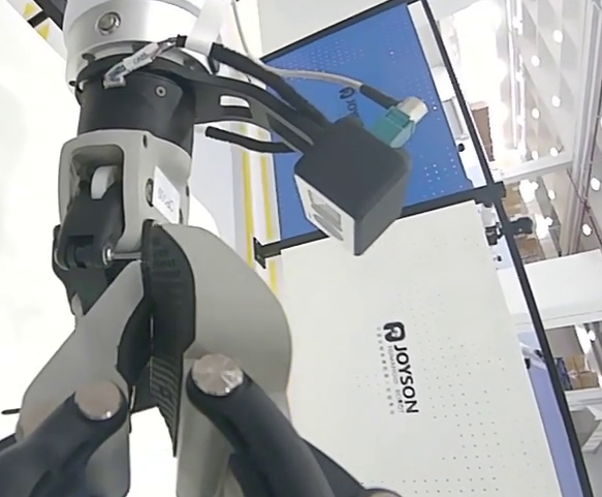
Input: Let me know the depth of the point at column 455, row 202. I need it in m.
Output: Looks like 1.892 meters.
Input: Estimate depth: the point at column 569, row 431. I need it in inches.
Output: The depth is 66.0 inches.
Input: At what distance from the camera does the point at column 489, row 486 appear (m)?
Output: It's 1.584 meters away.
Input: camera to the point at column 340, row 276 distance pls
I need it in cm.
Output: Somewhere near 185.8 centimeters.
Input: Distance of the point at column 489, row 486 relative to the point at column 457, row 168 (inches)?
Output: ~39.6 inches
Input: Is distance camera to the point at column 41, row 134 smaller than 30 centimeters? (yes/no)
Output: No
